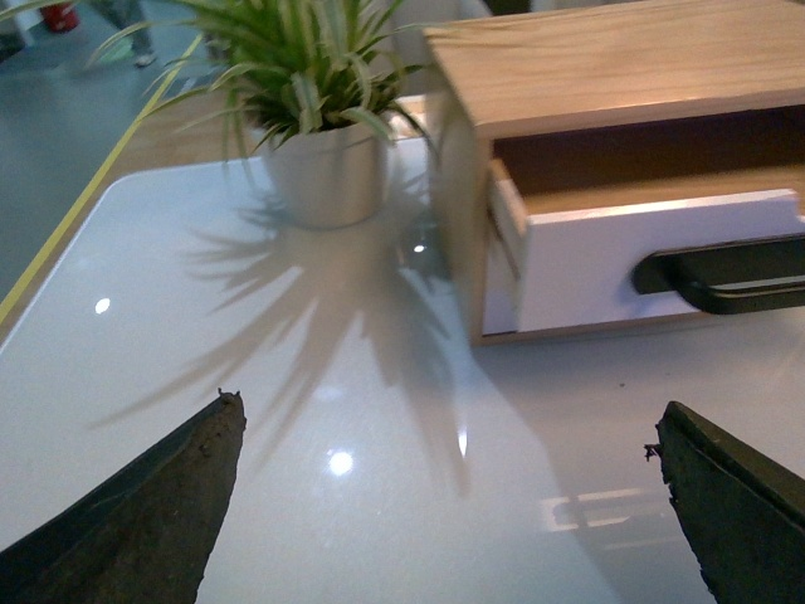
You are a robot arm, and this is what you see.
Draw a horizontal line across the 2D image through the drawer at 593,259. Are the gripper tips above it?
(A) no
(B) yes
(A)
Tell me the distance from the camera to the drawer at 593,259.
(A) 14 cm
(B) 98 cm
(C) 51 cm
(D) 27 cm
(D)
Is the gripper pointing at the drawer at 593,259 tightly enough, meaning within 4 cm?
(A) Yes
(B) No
(B)
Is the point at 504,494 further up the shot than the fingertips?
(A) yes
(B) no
(B)
